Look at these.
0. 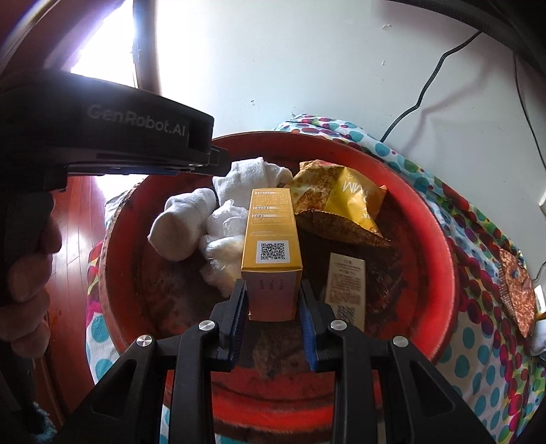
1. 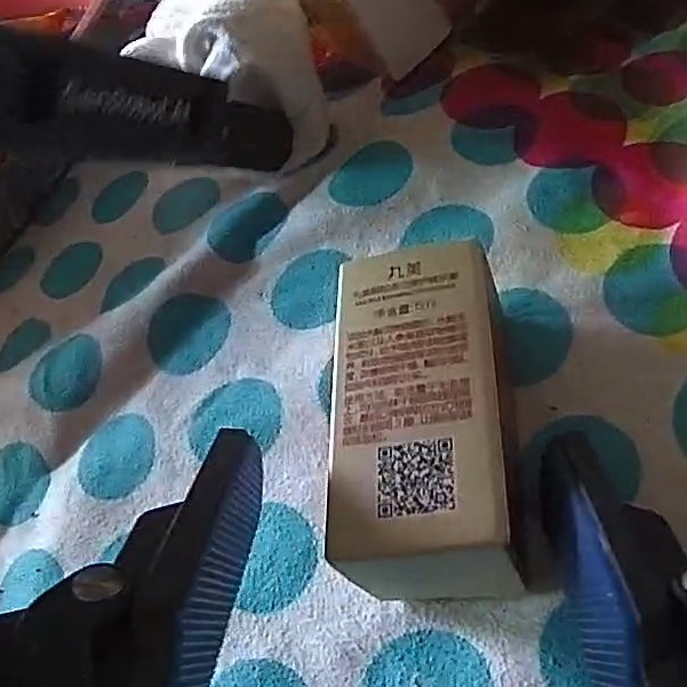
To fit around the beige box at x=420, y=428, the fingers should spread 2.9 centimetres.
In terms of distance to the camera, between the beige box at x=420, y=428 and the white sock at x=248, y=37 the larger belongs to the white sock.
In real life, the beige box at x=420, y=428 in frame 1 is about 6.5 centimetres long.
